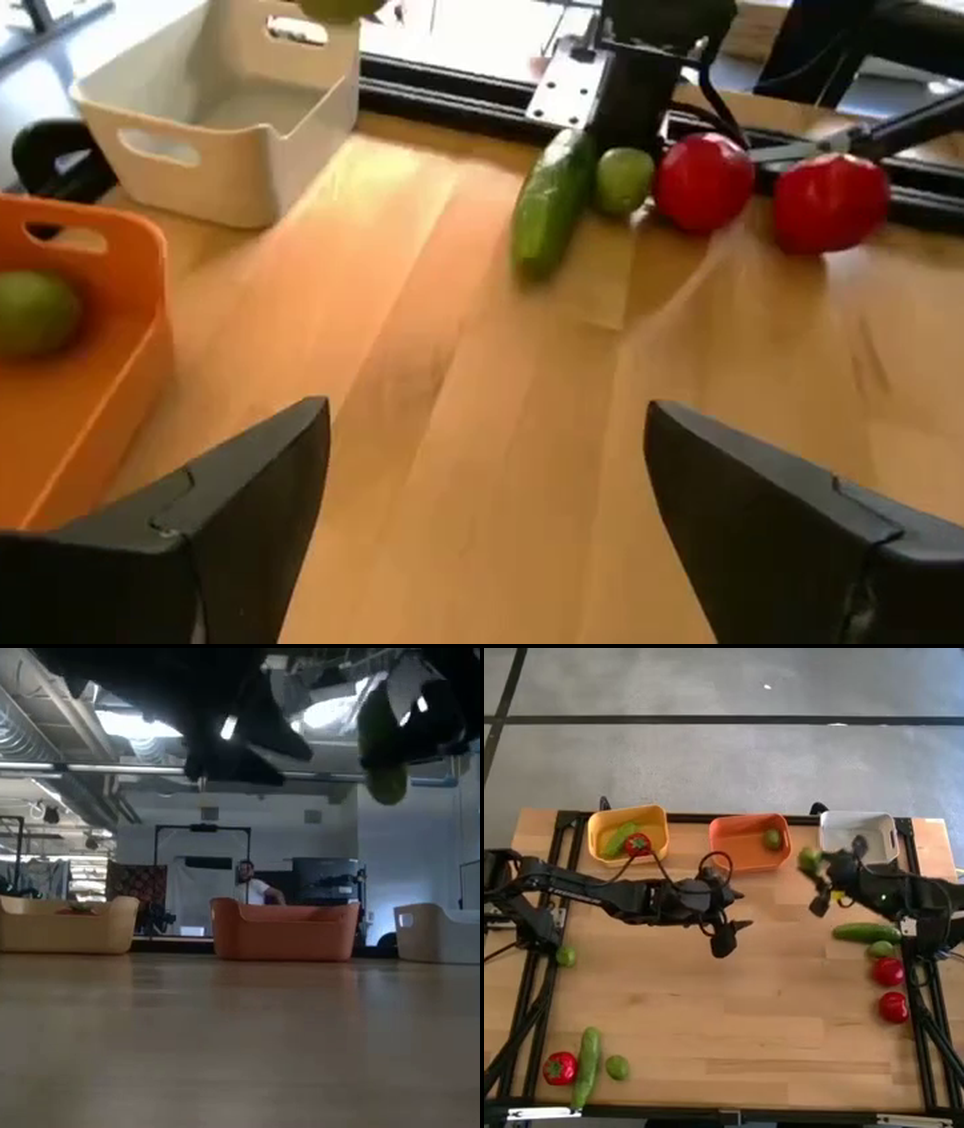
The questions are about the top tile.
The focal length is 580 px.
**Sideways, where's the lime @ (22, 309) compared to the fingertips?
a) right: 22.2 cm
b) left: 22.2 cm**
b)

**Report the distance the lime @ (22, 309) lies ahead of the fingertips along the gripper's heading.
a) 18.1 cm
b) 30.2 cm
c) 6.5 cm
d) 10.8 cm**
a)

